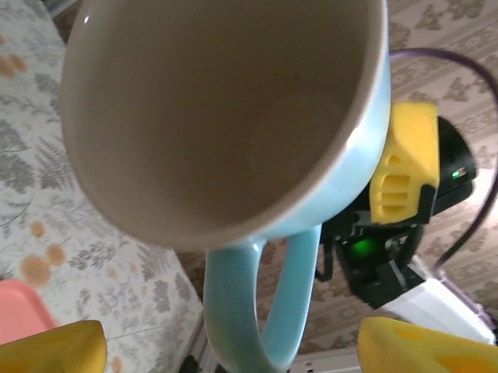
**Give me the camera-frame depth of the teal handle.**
3.3 inches.

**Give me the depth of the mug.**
5.3 inches.

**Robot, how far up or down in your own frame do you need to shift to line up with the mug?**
Up: 1.8 inches.

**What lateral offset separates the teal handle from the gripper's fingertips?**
Right: 0.2 inches.

